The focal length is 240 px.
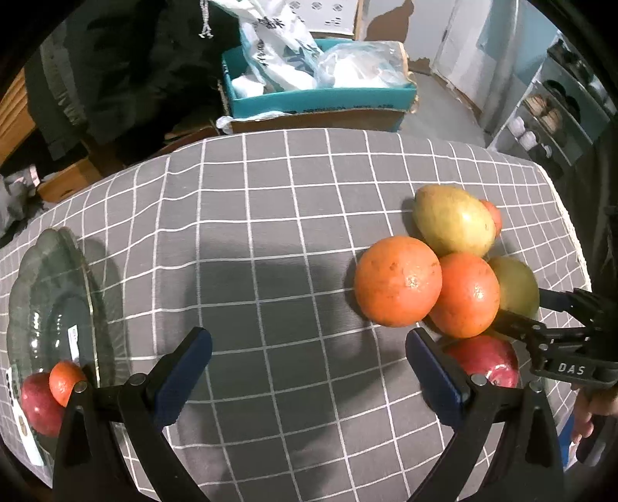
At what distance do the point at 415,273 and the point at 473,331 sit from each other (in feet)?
0.23

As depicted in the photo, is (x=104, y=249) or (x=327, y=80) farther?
(x=327, y=80)

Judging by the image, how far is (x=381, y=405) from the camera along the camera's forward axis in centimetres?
14.7

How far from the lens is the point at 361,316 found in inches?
6.79

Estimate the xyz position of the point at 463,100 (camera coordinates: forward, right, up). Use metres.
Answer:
(1.052, 1.049, 1.076)

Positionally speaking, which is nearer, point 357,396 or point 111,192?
point 357,396

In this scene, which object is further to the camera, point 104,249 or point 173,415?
point 104,249

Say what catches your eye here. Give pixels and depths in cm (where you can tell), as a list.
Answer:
- glass plate [50,309]
- red apple [39,406]
- teal cardboard box [321,99]: 31.6 cm
- small orange [64,380]

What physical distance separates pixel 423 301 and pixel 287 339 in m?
0.09

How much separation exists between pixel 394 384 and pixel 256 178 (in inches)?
8.11

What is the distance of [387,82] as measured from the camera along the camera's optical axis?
0.34 meters

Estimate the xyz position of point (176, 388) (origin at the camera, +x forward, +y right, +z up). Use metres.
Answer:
(0.068, -0.048, -0.047)

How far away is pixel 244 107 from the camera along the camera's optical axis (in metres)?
0.29

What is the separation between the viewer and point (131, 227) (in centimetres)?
17.5

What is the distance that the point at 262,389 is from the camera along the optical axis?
138 mm

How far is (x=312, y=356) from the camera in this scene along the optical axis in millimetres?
155

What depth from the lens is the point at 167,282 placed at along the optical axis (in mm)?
150

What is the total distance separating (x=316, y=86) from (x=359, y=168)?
0.27 meters
